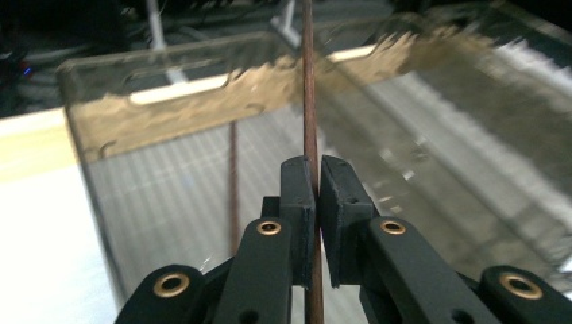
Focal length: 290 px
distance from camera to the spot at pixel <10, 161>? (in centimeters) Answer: 23.4 cm
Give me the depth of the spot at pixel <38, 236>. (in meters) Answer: 0.192 m
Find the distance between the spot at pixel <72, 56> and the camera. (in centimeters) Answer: 132.5 cm
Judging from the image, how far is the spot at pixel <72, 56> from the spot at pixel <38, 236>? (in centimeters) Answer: 149.4 cm
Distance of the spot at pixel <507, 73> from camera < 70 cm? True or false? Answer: True
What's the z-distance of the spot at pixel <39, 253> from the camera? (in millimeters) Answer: 185 mm
